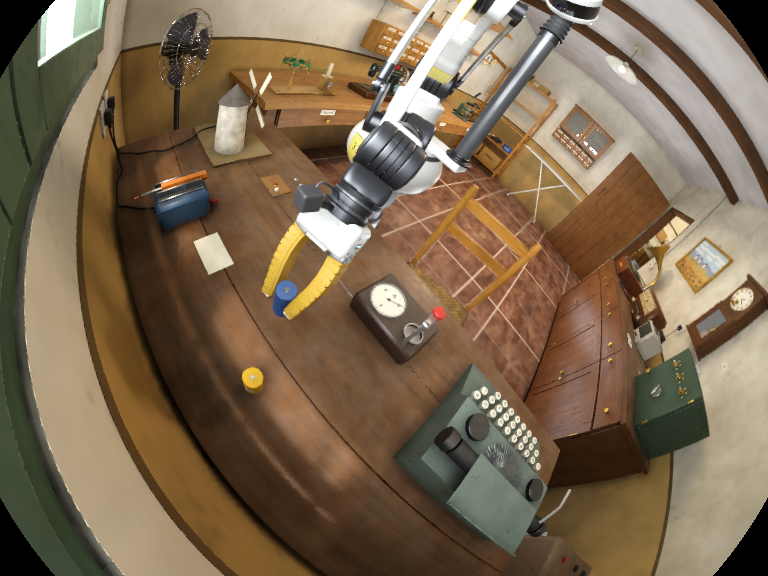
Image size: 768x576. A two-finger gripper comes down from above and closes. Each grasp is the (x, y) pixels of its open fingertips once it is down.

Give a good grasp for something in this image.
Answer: [[237, 383], [269, 380]]

